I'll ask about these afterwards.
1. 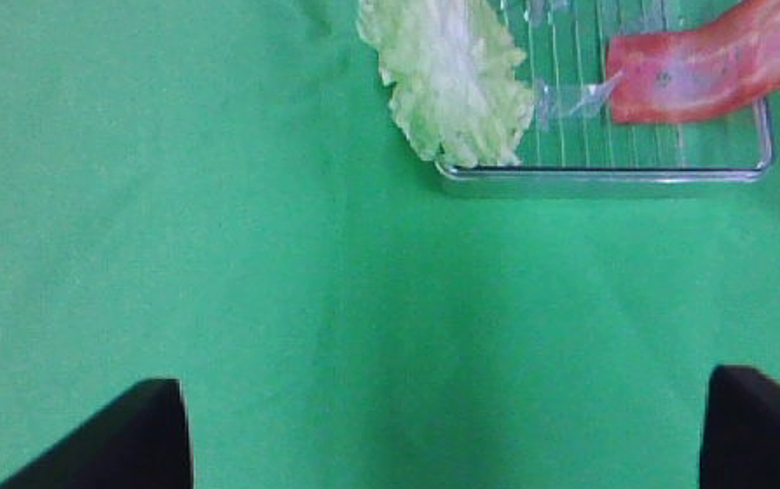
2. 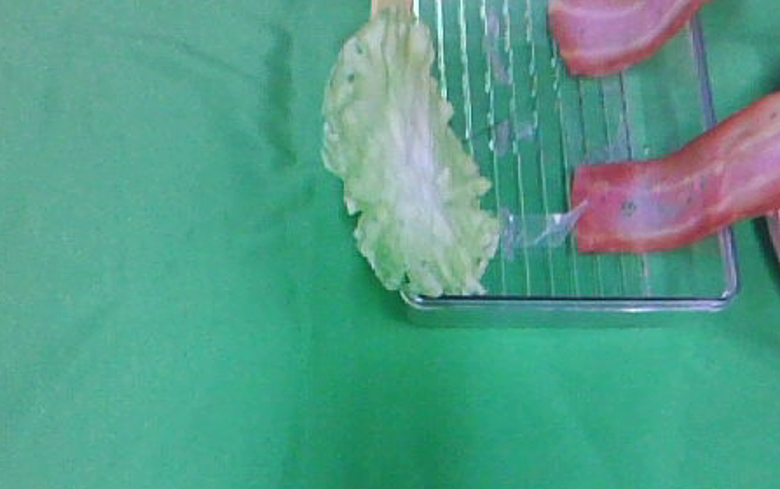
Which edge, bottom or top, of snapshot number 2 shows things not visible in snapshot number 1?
Top.
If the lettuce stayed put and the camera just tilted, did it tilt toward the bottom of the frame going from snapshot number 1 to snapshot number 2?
No.
